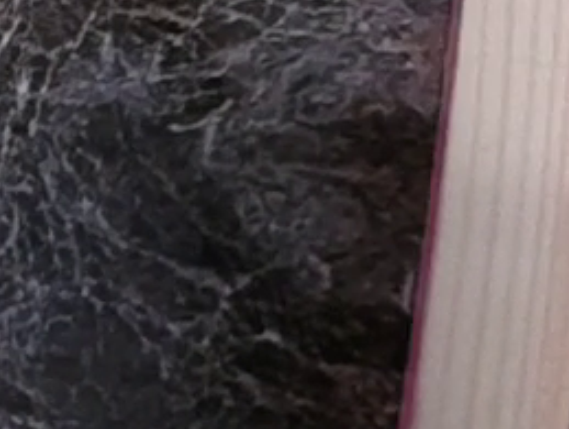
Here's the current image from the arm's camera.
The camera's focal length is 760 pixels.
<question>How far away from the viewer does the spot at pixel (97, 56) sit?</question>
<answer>It's 106 millimetres away.</answer>
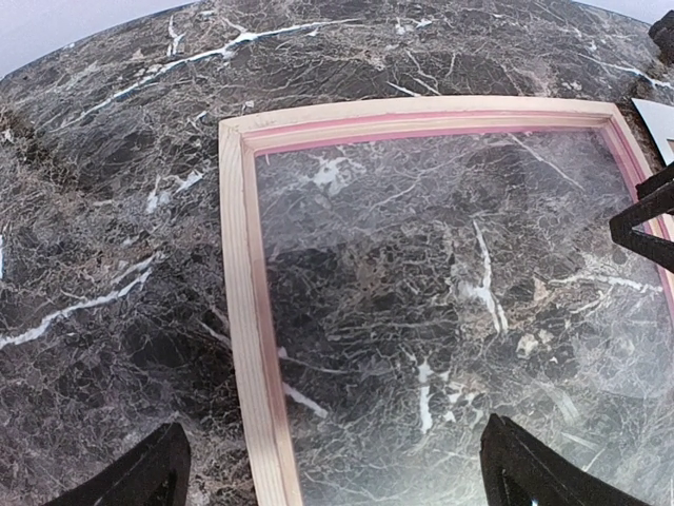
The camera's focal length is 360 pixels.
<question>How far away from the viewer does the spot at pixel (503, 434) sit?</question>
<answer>It's 79 millimetres away.</answer>
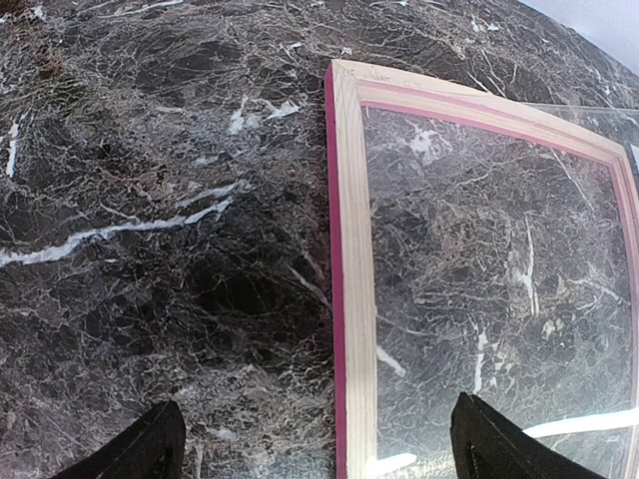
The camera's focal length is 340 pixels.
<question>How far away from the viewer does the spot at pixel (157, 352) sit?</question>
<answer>It's 151 millimetres away.</answer>
